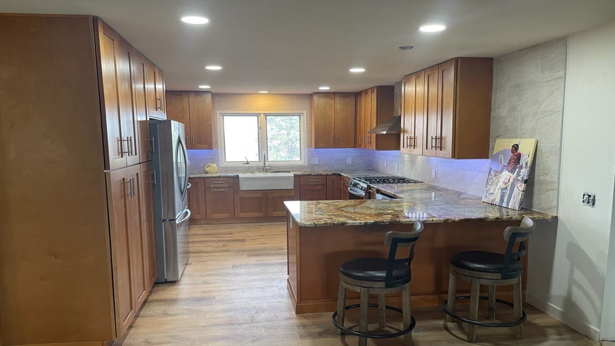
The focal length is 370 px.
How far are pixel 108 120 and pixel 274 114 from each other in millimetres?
4285

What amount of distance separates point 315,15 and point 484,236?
2237 mm

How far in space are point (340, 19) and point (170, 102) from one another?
428 centimetres

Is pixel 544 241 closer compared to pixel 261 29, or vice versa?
pixel 261 29

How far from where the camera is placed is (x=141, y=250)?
306 centimetres

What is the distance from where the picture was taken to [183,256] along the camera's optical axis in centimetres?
388

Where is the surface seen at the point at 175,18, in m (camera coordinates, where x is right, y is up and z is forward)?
(-0.78, 0.92, 2.19)

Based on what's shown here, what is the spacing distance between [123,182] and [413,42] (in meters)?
2.36

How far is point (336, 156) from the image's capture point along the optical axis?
666cm

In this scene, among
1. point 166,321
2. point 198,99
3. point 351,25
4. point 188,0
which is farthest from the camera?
point 198,99

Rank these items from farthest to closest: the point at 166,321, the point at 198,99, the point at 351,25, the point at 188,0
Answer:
the point at 198,99
the point at 166,321
the point at 351,25
the point at 188,0

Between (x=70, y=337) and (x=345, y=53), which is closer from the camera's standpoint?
(x=70, y=337)

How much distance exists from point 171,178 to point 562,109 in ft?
10.8

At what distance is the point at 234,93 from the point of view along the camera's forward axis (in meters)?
6.26

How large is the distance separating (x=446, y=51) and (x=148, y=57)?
2600 millimetres

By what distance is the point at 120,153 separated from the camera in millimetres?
2537

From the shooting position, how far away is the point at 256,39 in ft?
8.75

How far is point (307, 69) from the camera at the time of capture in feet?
12.8

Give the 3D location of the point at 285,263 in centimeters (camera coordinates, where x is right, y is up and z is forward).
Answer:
(-25, -101, 409)

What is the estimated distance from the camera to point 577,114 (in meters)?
2.60

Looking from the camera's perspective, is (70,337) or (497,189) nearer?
(70,337)

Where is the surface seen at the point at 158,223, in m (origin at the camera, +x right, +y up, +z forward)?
(-1.42, -0.48, 3.50)

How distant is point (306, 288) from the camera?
9.77 ft
